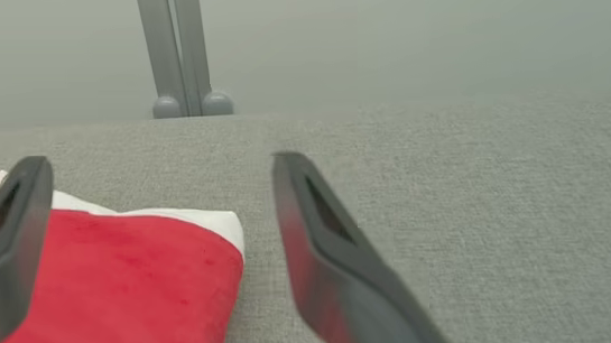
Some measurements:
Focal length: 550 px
What's farther from the viewpoint: the point at (507, 298) or the point at (196, 46)?
Answer:
the point at (196, 46)
distance camera the point at (191, 269)
Report lengths in inches.
Answer:
9.1 inches
I'm wondering how far the point at (196, 46) is from the point at (507, 298). Report lengths in inches.
Answer:
20.1 inches
